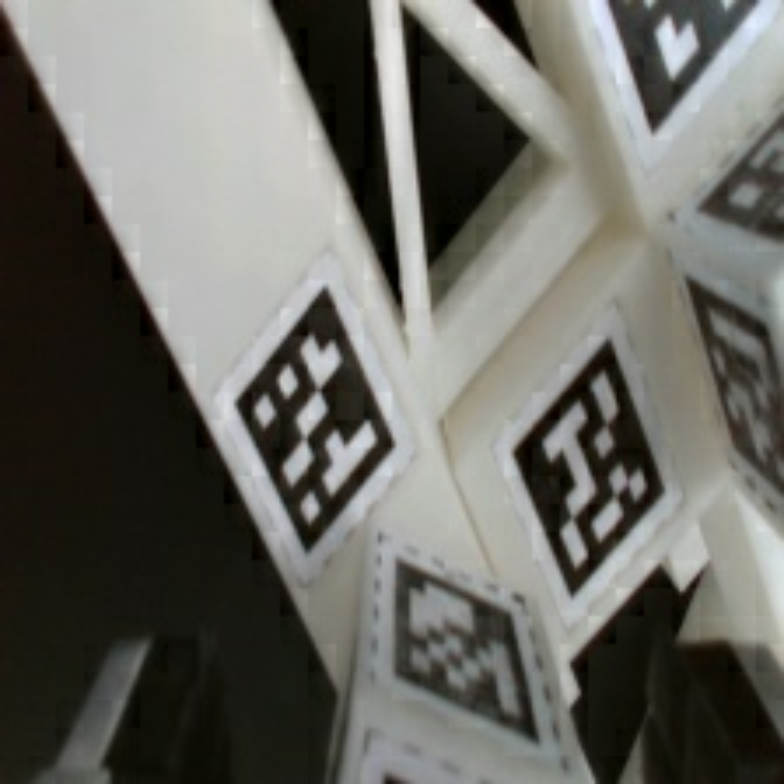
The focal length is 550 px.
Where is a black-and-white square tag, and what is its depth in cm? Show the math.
Location: (313, 418)
Edges: (243, 452), (390, 387)
Apparent size = √((390 − 243)² + (452 − 387)²) = 161 px
True size ≈ 2.7 cm
Depth = focal length × true size / apparent size = 550 × 2.7 / 161 = 9.2 cm
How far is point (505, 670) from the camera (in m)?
0.082
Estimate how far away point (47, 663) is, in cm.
19.9
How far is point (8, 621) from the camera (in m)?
0.195
